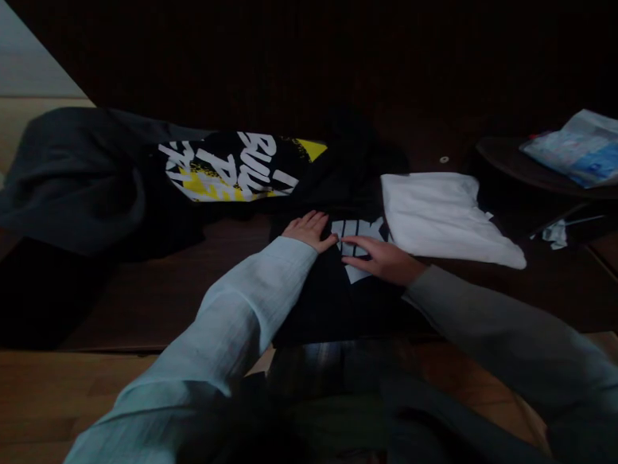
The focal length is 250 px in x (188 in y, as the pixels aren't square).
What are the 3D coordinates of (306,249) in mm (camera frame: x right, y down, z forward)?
(-1, 38, 387)

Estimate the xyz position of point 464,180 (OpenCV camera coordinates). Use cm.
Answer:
(34.9, -15.1, 53.9)

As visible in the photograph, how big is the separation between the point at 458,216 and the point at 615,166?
0.723 feet

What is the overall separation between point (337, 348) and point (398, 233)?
0.33 meters

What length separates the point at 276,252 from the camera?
0.37 metres

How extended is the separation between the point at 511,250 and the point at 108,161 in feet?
2.20

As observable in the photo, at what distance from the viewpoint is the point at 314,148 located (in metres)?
0.43

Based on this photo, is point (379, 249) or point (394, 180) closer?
point (379, 249)

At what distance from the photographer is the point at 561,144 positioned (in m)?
0.39

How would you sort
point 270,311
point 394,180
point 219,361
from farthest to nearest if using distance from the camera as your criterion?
point 394,180 → point 270,311 → point 219,361

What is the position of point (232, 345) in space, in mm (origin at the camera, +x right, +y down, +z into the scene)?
(-78, 156, 250)

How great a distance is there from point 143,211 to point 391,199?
42.3 centimetres

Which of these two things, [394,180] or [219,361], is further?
[394,180]

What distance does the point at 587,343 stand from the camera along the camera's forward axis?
0.21 metres

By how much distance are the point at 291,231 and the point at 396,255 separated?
0.19 m

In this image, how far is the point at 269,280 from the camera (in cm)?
32.3

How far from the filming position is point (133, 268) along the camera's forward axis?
405 millimetres

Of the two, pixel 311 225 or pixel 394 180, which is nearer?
pixel 311 225

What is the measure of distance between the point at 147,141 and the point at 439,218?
518 millimetres

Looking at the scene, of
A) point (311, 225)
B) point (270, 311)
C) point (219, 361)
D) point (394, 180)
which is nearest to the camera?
point (219, 361)

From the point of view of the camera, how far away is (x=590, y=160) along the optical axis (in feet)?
1.12

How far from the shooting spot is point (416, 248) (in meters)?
0.40

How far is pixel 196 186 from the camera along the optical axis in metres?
0.45
